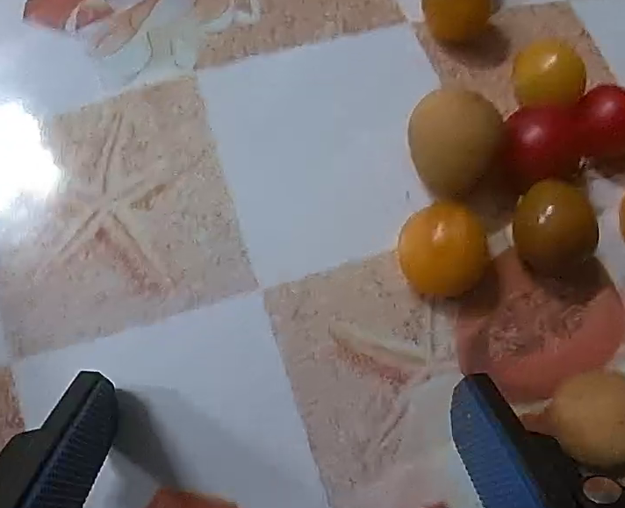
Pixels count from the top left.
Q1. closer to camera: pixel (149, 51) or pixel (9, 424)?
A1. Pixel (9, 424), I think.

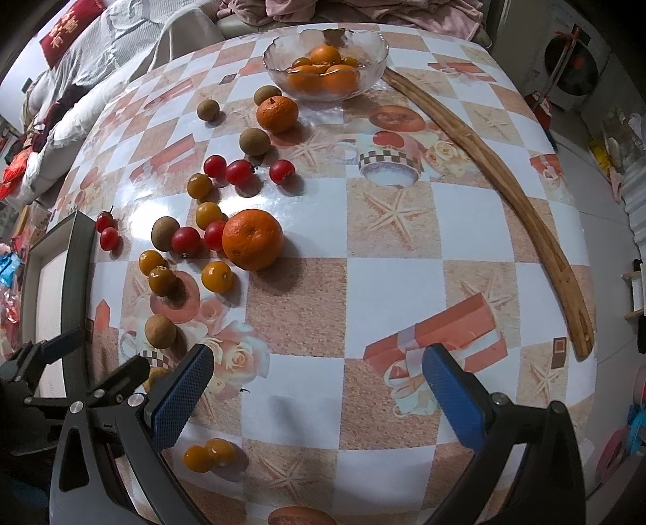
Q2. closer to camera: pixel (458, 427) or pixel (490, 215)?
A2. Pixel (458, 427), I think.

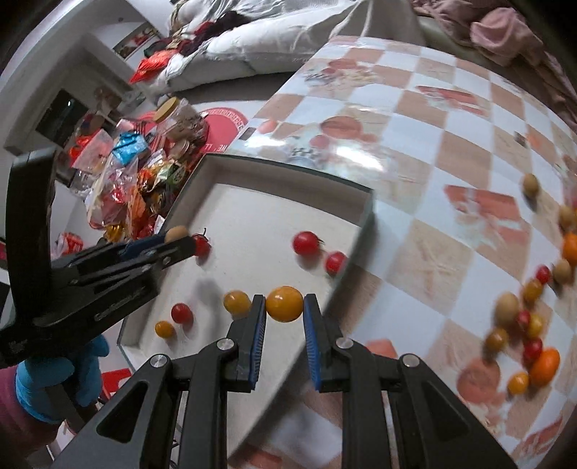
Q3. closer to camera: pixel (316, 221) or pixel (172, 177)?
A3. Pixel (316, 221), I think.

